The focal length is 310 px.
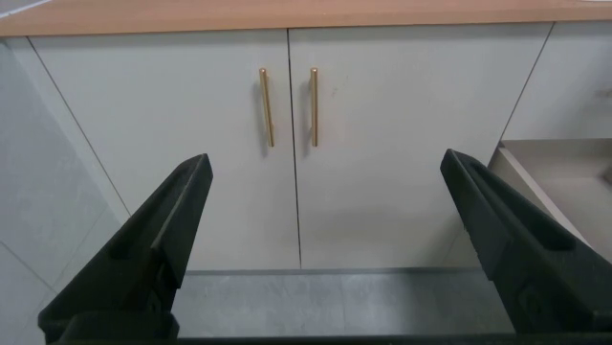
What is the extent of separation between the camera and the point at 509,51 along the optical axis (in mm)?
476

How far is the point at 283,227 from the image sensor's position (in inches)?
29.79

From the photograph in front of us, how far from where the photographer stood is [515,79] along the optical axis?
50.7 cm

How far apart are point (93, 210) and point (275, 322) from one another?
54.4cm

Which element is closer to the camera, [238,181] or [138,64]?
[138,64]

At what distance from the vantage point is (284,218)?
28.95 inches

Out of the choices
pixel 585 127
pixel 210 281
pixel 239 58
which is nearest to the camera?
pixel 239 58

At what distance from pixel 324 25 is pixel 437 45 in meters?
0.178

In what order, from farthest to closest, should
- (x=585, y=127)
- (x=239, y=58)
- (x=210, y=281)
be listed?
(x=210, y=281)
(x=585, y=127)
(x=239, y=58)

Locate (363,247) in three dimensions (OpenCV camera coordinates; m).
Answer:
(0.159, 0.178, 0.813)

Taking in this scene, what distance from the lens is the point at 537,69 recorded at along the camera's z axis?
498mm

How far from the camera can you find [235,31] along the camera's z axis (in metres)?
0.456

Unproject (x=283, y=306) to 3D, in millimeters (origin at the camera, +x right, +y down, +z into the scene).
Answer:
(-56, 368, 906)

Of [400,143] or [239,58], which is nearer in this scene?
[239,58]

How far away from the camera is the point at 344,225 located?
75.3 centimetres

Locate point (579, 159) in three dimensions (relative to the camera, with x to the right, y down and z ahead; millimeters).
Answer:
(579, -42, 637)

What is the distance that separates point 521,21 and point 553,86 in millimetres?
155

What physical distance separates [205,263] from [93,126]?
1.458 ft

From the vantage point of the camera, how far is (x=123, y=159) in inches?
24.26

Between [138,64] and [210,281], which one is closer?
[138,64]

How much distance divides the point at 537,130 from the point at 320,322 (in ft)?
2.280

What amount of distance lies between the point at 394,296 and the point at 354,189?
437 mm

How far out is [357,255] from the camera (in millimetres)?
835
